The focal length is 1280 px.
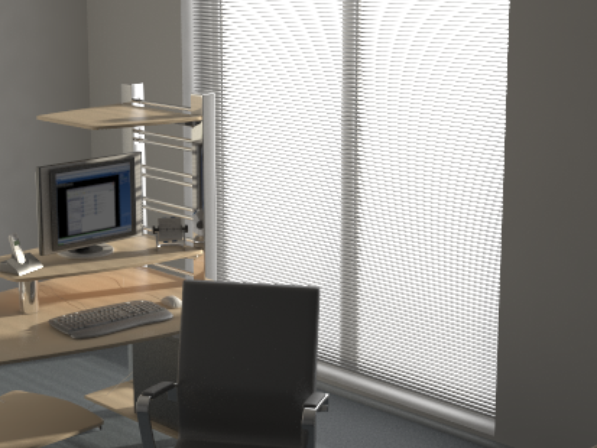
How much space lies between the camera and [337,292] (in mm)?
6328

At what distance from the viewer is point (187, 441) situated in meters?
4.54

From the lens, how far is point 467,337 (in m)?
5.83

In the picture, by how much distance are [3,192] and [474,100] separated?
278 centimetres

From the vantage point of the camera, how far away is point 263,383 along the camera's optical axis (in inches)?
176

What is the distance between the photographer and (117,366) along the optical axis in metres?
6.67

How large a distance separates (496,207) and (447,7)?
91cm

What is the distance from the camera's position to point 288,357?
14.6 ft

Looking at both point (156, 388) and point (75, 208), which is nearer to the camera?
point (156, 388)

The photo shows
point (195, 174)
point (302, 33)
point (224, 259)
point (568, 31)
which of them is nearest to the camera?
point (568, 31)

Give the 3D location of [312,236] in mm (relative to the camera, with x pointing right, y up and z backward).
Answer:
(70, -61, -6546)

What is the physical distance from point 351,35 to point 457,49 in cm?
60

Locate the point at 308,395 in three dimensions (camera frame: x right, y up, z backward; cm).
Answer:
(3, -58, -444)

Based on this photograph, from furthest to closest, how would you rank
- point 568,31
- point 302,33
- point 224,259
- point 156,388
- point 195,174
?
point 224,259
point 302,33
point 195,174
point 568,31
point 156,388

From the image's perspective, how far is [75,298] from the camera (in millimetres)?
5370

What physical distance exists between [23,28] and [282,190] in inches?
68.3

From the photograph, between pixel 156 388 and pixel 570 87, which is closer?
pixel 156 388

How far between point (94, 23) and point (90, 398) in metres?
2.33

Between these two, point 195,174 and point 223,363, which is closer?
point 223,363

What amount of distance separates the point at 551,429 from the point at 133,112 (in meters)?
2.22

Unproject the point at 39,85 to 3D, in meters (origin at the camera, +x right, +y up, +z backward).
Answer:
(-1.44, 0.77, -7.03)

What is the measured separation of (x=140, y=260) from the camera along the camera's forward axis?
5367 millimetres

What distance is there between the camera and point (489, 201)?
5.77m
